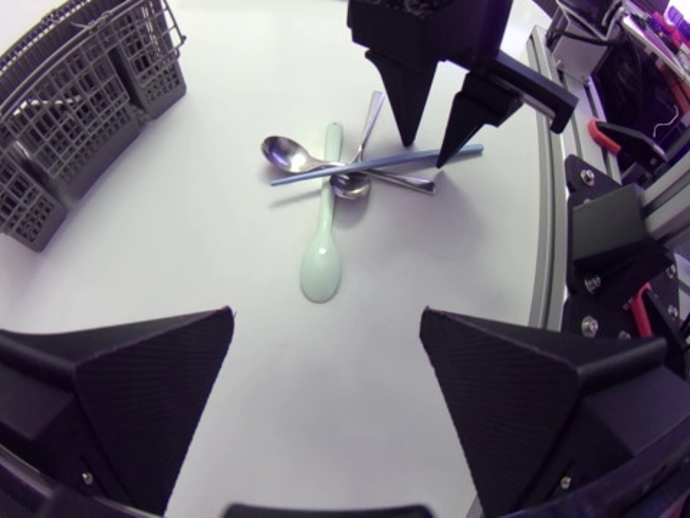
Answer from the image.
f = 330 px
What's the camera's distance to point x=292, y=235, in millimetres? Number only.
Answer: 211
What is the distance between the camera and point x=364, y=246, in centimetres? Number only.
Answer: 21.2
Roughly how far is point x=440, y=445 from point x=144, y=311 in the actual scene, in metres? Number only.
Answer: 0.205
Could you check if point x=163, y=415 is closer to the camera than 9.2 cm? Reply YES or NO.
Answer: YES.
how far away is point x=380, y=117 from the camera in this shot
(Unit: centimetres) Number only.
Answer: 25.5
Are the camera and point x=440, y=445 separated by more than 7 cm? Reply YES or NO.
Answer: YES.
